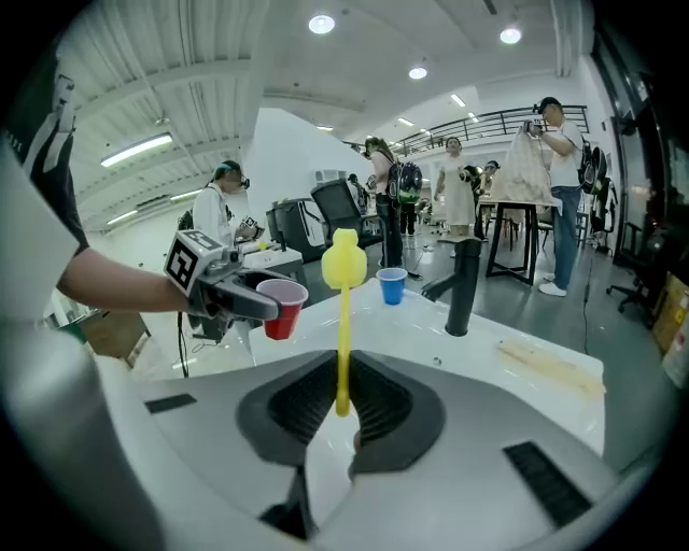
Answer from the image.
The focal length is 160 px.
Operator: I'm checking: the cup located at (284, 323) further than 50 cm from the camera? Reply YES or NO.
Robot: NO.
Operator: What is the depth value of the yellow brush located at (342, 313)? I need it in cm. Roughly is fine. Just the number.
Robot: 12
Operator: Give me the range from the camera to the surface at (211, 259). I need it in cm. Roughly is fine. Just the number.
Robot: 18
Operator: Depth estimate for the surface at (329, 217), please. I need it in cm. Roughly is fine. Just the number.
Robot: 157
